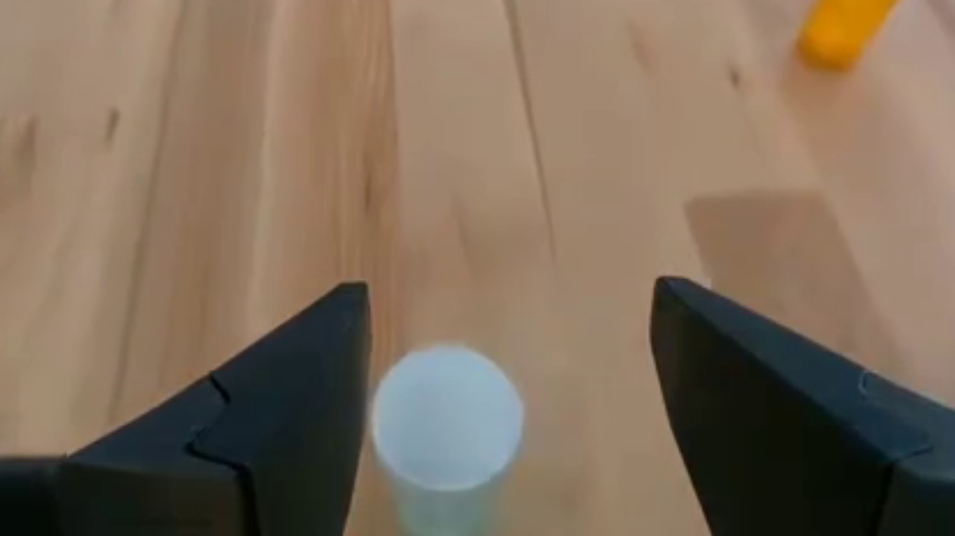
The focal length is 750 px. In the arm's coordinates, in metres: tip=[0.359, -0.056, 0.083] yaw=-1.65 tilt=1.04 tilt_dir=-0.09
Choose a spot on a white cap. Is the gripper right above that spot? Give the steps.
White cap: at (447, 442)
Where the gripper would land: (494, 400)
Offset right in the picture ≈ -0.008 m
Offset up in the picture ≈ -0.008 m
Picture right, in the arm's axes = (cos(yaw), sin(yaw)) = (cos(-1.65), sin(-1.65)) = (-0.079, -0.997)
Picture up, in the arm's axes = (-sin(yaw), cos(yaw)) = (0.997, -0.079)
Move = offset right × picture right + offset up × picture up = -0.008 × (-0.079, -0.997) + (-0.008) × (0.997, -0.079) = (-0.007, 0.009) m
Goal = tip + move = (0.359, -0.056) + (-0.007, 0.009) = (0.352, -0.047) m
Distance to move = √((-0.007)² + 0.009²) = 0.011 m
Lined up (within 0.02 m)? 0.011 < 0.02, so yes
